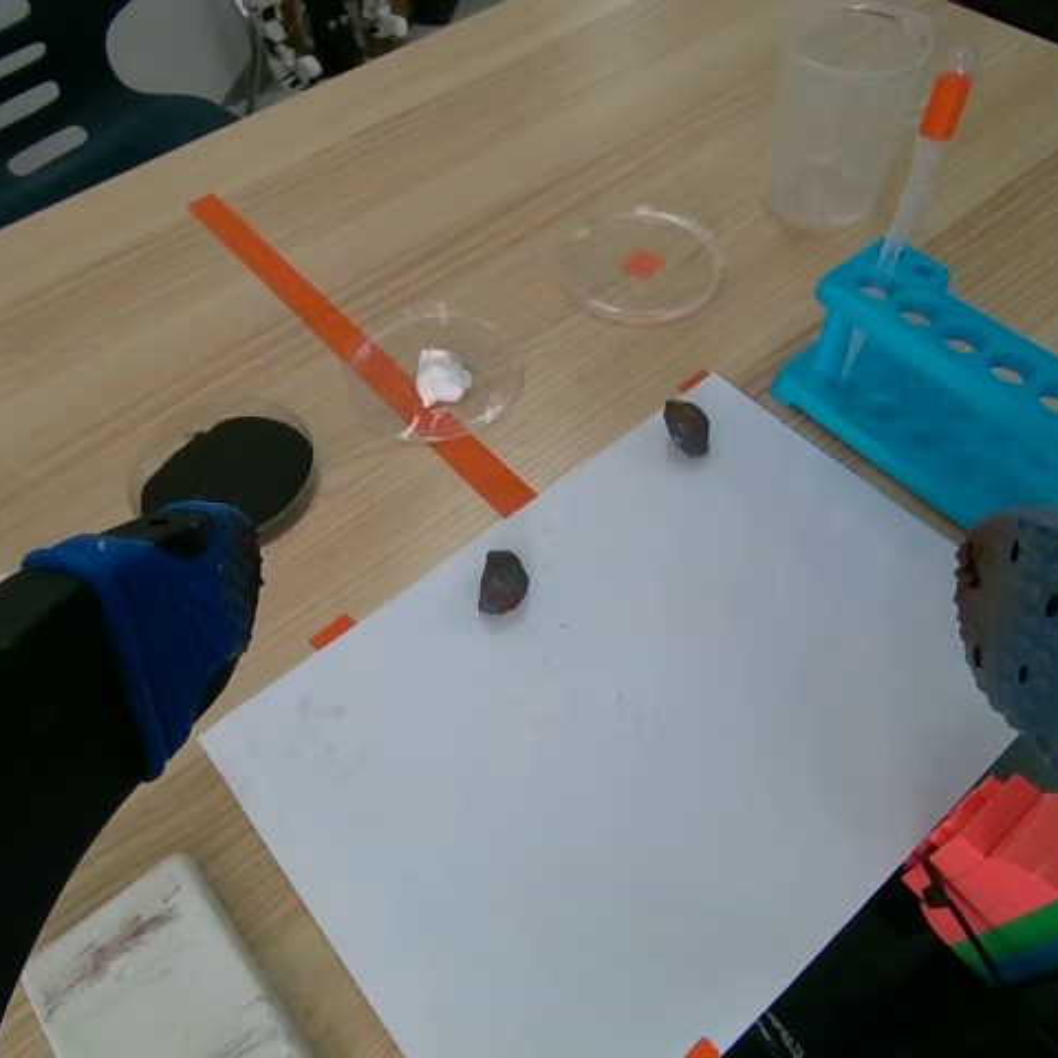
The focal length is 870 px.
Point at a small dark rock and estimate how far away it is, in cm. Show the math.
Position in the image: (503, 578)
Edges: (503, 552), (503, 613)
Apparent size = 613 − 552 = 61 px
Real size ≈ 2.6 cm
Distance from the camera = focal length × real size ÷ apparent size = 870 × 2.6 ÷ 61 = 37.1 cm
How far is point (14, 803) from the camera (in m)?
0.075
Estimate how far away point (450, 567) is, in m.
0.383
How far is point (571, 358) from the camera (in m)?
0.453
